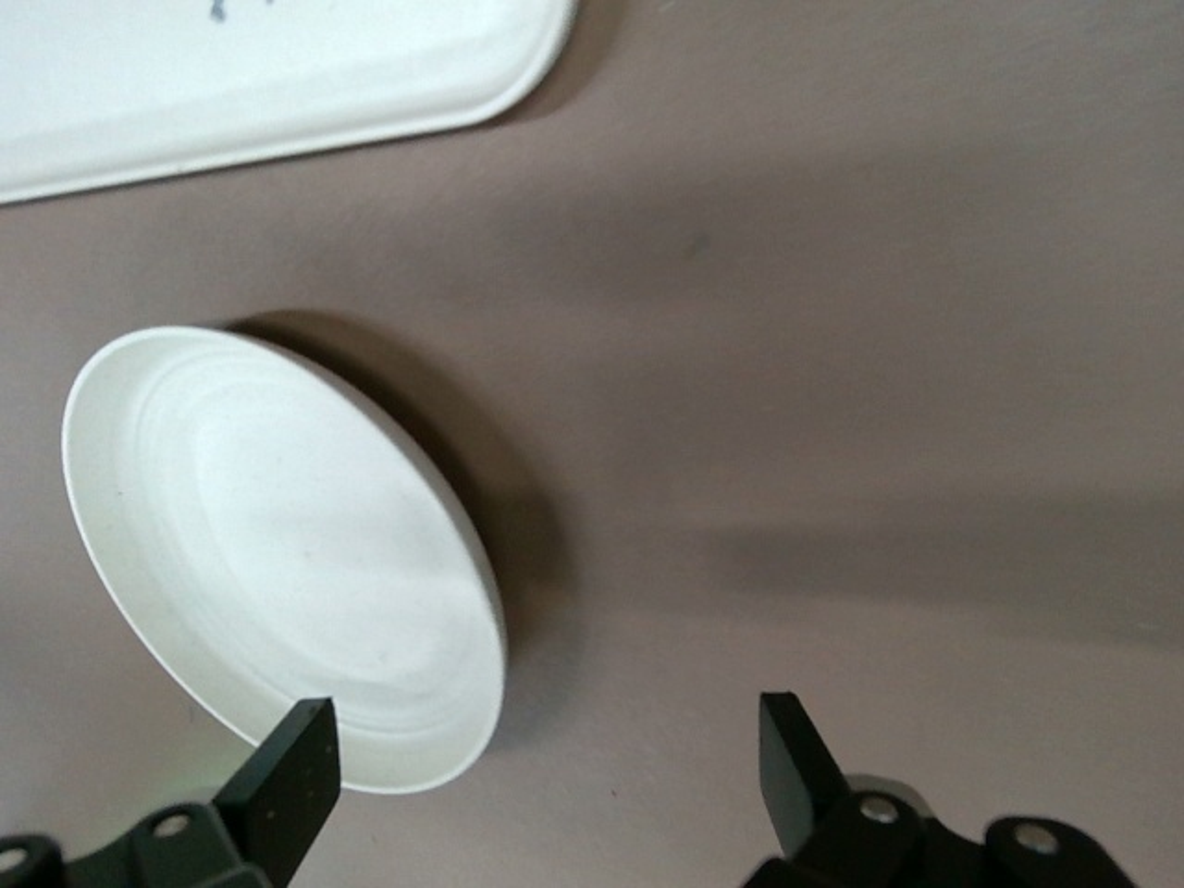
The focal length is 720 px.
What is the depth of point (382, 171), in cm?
20.3
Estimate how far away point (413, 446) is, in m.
0.227
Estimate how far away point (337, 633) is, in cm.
29.8
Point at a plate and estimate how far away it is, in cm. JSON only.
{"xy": [276, 546], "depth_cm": 28.9}
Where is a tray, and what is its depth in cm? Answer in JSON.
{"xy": [241, 76], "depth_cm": 20.3}
